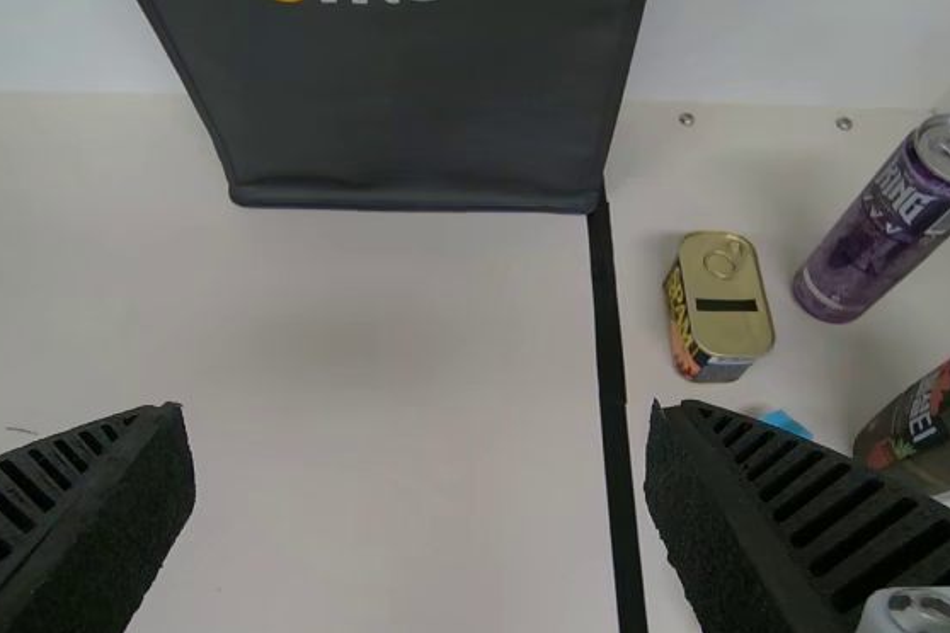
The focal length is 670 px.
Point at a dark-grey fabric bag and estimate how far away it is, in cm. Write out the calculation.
Location: (348, 89)
Opposite edges: (188, 91), (622, 91)
Apparent span = 622 - 188 = 434 px
Physical span ≈ 29.2 cm
Depth = focal length × physical span / apparent span = 670 × 29.2 / 434 = 45.1 cm
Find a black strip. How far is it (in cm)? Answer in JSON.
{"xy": [605, 286], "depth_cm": 51.6}
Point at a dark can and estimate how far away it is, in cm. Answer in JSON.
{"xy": [940, 438], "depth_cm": 36.9}
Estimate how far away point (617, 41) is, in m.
0.41
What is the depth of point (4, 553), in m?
0.08
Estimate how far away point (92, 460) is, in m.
0.09
